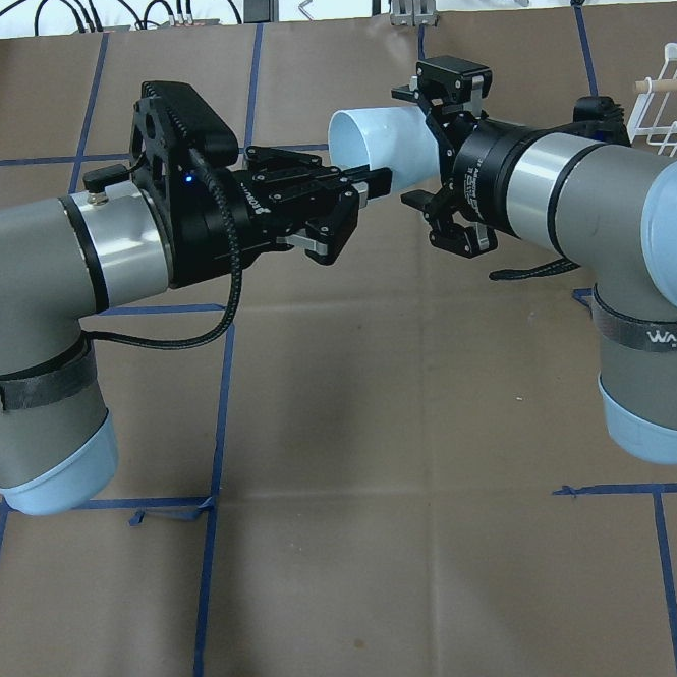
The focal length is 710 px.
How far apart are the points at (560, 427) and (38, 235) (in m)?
0.583
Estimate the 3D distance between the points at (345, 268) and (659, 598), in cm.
51.8
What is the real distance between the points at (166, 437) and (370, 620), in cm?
31.2
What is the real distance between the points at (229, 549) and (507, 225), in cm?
51.0
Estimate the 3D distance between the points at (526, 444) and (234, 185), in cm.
47.9
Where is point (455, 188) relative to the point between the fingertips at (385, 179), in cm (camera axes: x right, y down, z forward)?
5.2, 1.8, -6.0
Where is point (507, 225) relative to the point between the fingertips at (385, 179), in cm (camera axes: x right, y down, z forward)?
8.4, 4.7, -9.3
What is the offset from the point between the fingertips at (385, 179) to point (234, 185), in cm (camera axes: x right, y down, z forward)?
-9.5, 2.1, -9.5
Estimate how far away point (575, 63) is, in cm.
102.5
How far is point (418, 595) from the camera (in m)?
0.743
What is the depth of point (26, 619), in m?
0.755
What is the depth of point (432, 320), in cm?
87.3
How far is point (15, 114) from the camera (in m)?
1.045
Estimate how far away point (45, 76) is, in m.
1.078
